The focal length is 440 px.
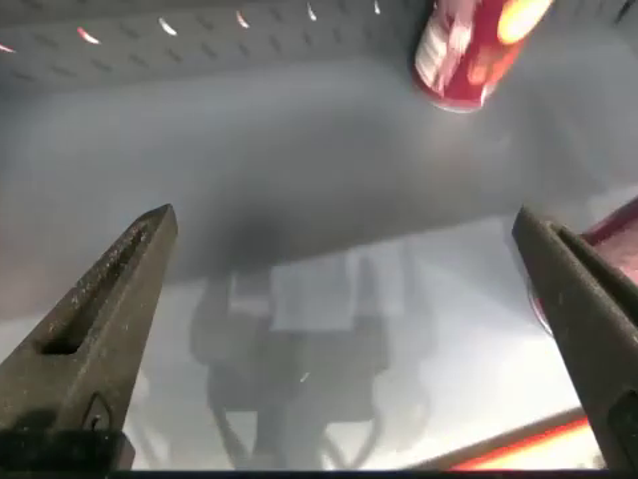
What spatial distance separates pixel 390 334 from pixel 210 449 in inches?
4.23

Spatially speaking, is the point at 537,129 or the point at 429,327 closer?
the point at 429,327

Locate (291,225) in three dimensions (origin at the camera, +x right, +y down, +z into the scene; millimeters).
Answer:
(-16, -8, 260)

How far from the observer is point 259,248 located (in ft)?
0.823

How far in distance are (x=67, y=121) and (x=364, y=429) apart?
25.1 centimetres

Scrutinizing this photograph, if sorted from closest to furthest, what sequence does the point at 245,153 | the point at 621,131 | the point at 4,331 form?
the point at 4,331, the point at 245,153, the point at 621,131

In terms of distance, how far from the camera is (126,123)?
273mm

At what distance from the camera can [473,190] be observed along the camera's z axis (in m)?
0.294

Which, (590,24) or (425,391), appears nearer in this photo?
(425,391)

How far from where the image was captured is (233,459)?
19.9 cm

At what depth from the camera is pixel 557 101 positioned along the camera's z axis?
0.356m

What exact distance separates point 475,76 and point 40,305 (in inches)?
12.04

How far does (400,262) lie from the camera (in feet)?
0.850

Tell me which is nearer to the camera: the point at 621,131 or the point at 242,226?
the point at 242,226

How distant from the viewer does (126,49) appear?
28.9cm

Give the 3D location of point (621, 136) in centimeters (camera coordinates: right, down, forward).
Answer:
(24.2, -8.2, 35.0)

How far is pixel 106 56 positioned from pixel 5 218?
12.4 centimetres

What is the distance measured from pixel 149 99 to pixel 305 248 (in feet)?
0.471

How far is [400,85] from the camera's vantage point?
0.329 m

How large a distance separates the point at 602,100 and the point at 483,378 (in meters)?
0.276

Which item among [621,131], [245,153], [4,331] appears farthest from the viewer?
[621,131]

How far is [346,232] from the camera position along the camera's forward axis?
0.863 feet

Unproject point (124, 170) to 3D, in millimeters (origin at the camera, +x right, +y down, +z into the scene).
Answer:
(-118, -42, 260)
